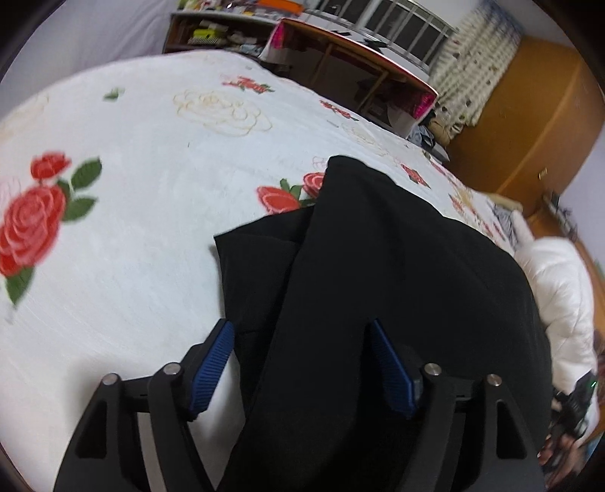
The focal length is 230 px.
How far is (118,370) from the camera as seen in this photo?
0.087 m

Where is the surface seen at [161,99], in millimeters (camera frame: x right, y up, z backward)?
(-214, 251, -250)

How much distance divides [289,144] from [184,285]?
275 millimetres

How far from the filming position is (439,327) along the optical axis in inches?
4.87

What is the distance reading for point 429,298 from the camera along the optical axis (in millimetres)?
135

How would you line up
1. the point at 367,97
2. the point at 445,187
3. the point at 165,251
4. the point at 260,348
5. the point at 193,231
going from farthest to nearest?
the point at 367,97, the point at 445,187, the point at 193,231, the point at 165,251, the point at 260,348

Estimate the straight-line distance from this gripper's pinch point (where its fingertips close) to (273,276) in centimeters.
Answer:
3.0

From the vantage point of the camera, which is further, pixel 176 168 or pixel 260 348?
pixel 176 168

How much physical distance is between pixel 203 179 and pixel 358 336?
190 mm

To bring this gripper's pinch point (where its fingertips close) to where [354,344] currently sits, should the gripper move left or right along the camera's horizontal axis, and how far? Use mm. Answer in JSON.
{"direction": "right", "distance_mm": 28}

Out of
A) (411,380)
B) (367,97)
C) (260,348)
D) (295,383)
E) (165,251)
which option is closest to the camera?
(411,380)

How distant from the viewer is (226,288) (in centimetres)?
13.6

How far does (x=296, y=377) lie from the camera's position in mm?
93

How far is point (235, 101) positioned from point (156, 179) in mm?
291

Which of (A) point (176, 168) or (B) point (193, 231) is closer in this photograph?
(B) point (193, 231)

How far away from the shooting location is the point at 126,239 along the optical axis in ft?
0.429

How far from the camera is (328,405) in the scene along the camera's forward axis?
87 mm

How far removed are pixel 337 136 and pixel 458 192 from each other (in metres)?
0.651

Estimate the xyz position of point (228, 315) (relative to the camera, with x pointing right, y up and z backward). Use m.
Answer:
(-0.040, -0.031, -0.127)

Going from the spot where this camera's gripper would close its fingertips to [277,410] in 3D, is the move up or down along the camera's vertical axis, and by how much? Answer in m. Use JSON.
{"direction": "down", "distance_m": 0.028}

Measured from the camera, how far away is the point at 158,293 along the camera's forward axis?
0.124m

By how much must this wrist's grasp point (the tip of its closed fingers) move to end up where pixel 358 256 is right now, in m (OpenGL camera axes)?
(0.038, 0.037, -0.014)

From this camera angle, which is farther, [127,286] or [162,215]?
[162,215]

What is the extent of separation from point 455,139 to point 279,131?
175.0 cm

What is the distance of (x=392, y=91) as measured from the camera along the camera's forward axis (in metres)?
1.084

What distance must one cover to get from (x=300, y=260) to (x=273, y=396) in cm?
7.5

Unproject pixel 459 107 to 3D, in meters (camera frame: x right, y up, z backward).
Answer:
(1.174, 1.112, -1.103)
